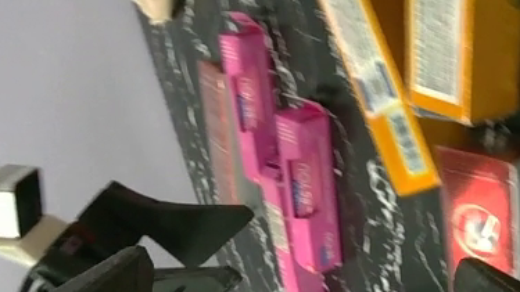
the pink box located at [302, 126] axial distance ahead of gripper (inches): 10.7
